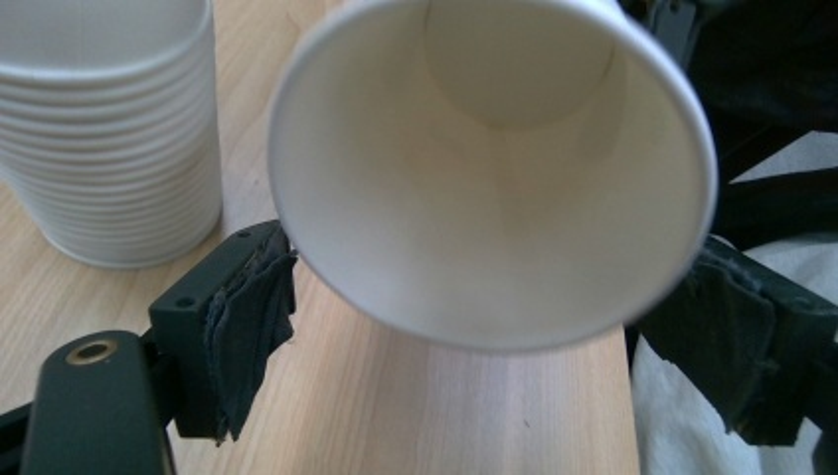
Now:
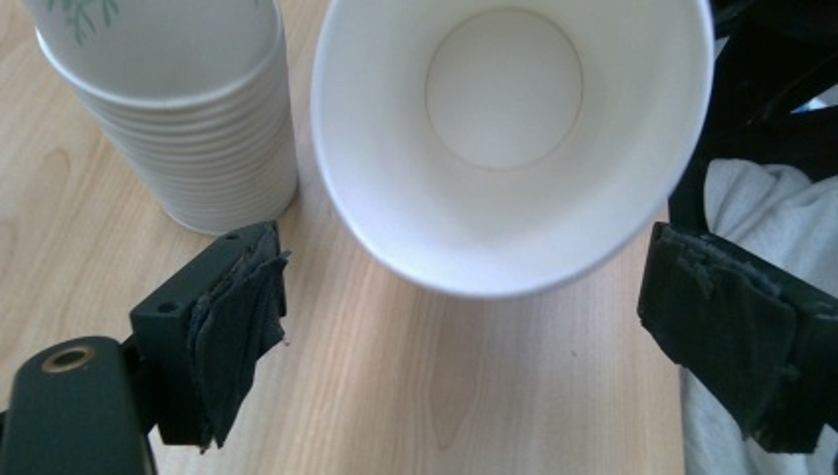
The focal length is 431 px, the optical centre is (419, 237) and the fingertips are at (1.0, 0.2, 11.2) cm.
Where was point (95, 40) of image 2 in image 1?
out of view
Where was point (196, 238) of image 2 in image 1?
[79, 269]
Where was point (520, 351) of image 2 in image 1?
[467, 420]
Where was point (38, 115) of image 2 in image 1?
out of view
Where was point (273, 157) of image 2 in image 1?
[196, 166]
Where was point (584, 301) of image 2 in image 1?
[536, 363]
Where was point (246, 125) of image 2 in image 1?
[166, 115]
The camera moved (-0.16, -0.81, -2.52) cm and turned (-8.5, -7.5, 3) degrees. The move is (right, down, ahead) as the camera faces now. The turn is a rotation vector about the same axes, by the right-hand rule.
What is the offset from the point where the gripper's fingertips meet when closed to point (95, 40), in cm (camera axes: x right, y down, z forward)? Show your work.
Match in image 1: out of view, so can't triangulate
Estimated depth ≈ 11.1 cm
Right of the camera = (x − centre x) × depth / focal length = (95 − 419) × 11.1 / 431 = -8.3 cm
Down from the camera = (y − centre y) × depth / focal length = (40 − 237) × 11.1 / 431 = -5.1 cm
From the fingertips = (right, down, depth) − fingertips = (-8.3, -5.1, 11.1) − (1.0, 0.2, 11.2) = (-9.3, -5.3, -0.1) cm
Between the fingers? no
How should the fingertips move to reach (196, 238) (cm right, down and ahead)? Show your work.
Match in image 1: (79, 269)
Lens distortion: small
With the camera's turn undone = (79, 269) rotated by (8.5, 7.5, -3) degrees = (163, 220)
Shift in x = 163 − 196 = -33 px
Pixels from centre = 163 − 419 = -256 px
Depth = (focal length × move right − pixels from centre × move ahead) / shift = (431 × (-0.16) − (-256) × (-2.52)) / (-33) = (-68.96 − 645.12) / (-33) = -714.08 / (-33) = 21.6 cm
Right of the camera = (x − centre x) × depth / focal length = (196 − 419) × 21.6 / 431 = -11.2 cm
Down from the camera = (y − centre y) × depth / focal length = (238 − 237) × 21.6 / 431 = 0.1 cm
From the fingertips = (right, down, depth) − fingertips = (-11.2, 0.1, 21.6) − (1.0, 0.2, 11.2) = (-12.2, -0.1, 10.4) cm
Between the fingers? no
